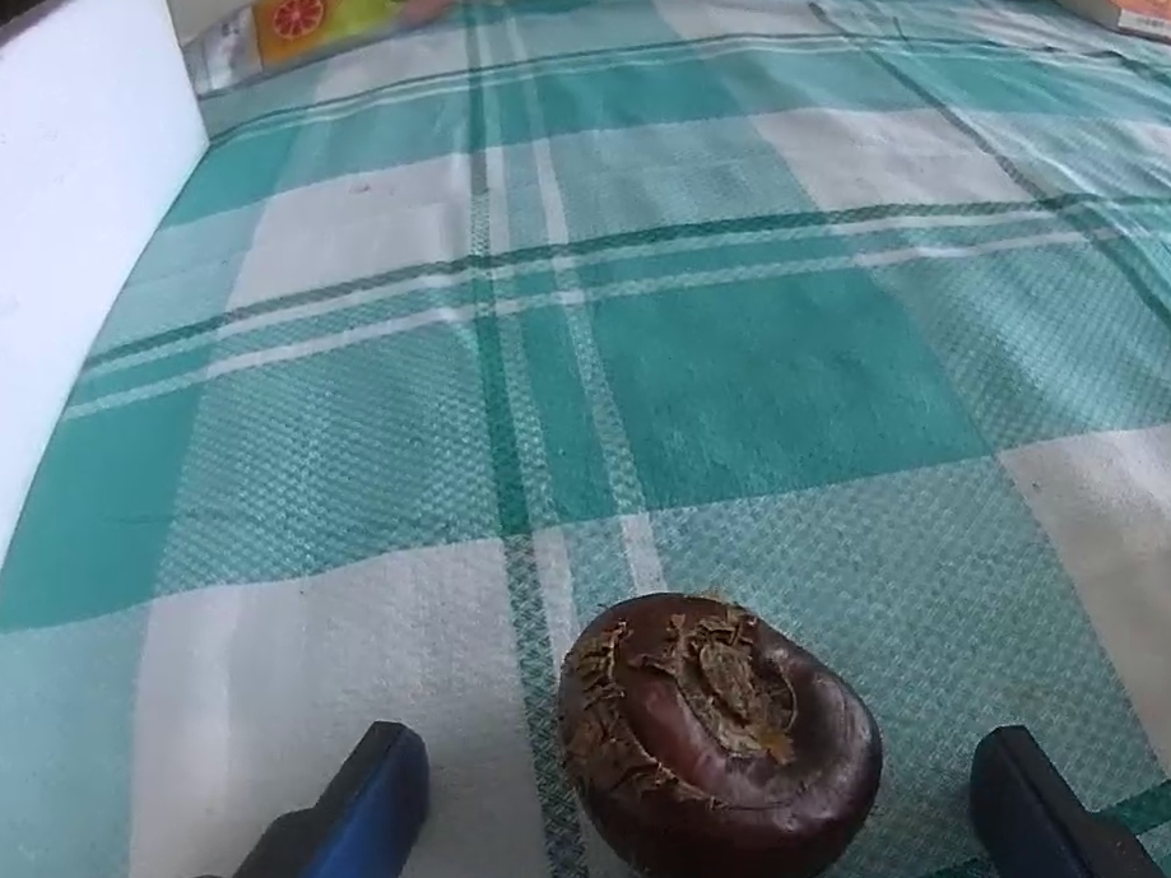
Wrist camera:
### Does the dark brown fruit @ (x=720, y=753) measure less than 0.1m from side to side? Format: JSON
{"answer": true}

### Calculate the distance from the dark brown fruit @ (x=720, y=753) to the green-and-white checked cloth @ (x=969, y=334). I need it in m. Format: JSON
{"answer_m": 0.131}

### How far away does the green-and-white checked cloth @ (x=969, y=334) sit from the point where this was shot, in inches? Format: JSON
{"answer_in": 7.1}

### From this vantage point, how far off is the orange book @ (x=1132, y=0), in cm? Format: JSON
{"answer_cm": 38.8}

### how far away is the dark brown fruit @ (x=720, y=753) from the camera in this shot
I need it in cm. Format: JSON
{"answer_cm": 9.3}

